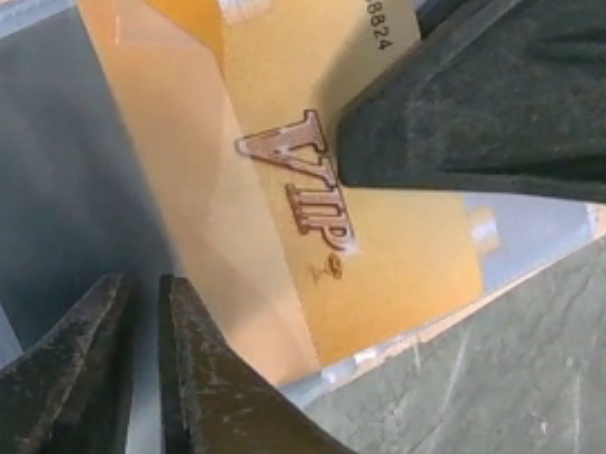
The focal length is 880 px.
Given pixel (323, 379) and pixel (226, 112), return the one closer to the camera. Format: JSON
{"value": "pixel (226, 112)"}
What's the distance to pixel (303, 265) from the camera position (cm)? Format: JSON
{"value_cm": 16.3}
Pixel (557, 168) or pixel (533, 403), farther from camera? Format: JSON
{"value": "pixel (533, 403)"}
Going by depth from the camera, is pixel (472, 408) the nearer one relative to pixel (222, 30)? Format: JSON
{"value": false}
Find the distance between pixel (533, 403) and pixel (303, 265). (Unit: cm) Format: JSON
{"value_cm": 9.2}
dist pixel (222, 30) to pixel (323, 379) (cm)? Format: JSON
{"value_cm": 7.8}
Using depth, how far is pixel (557, 168) from pixel (226, 112) (cm)? Format: JSON
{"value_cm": 5.4}
